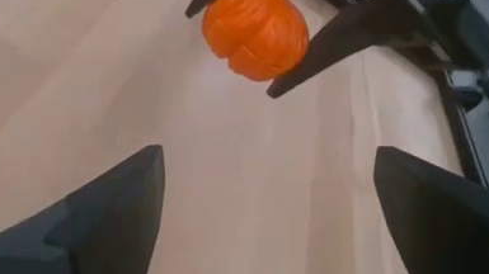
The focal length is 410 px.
Prompt: How far is the orange toy pumpkin at (255, 31) beyond where the jaws currently end, along the gripper axis?
A: 5.5 inches B: 3.7 inches
Response: B

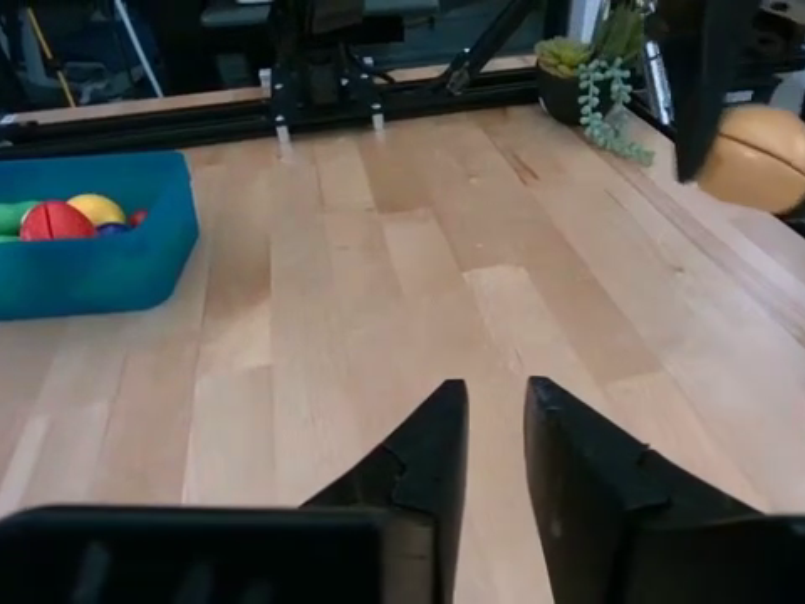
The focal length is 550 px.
Prompt: How far is the blue tupperware at (0, 282) beyond where the jaws currently end, along the gripper axis?
A: 20.2 inches B: 9.5 inches C: 13.9 inches
Response: B

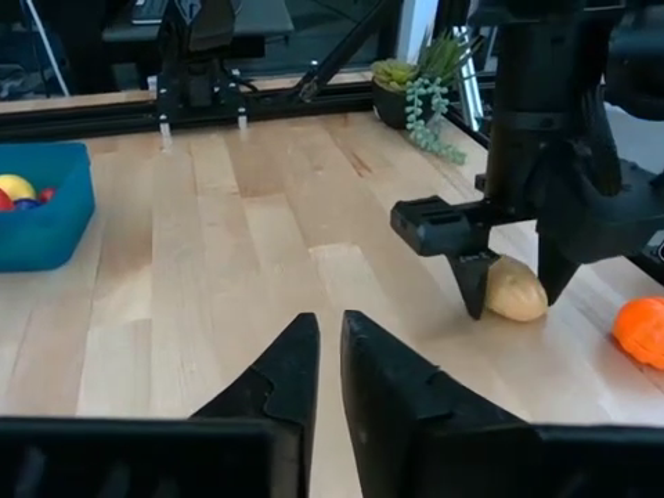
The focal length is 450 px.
Prompt: How far is the blue tupperware at (13, 241) beyond where the jaws currently end, along the gripper axis?
A: 22.3 inches B: 9.8 inches C: 6.5 inches D: 14.8 inches
Response: B

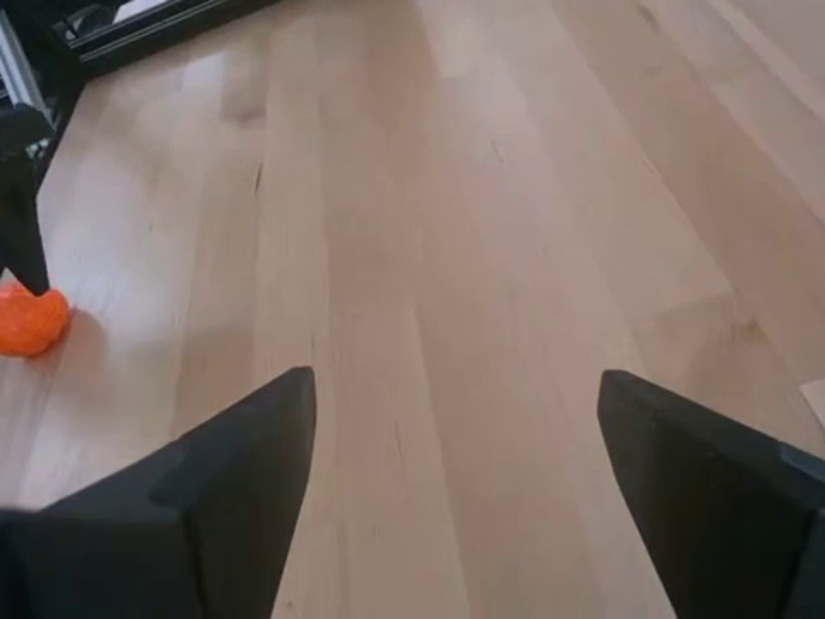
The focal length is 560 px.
Prompt: How far is the orange toy pumpkin at (23, 318) beyond where the jaws currently end, along the gripper axis?
A: 1.9 inches B: 8.9 inches C: 4.1 inches
Response: B

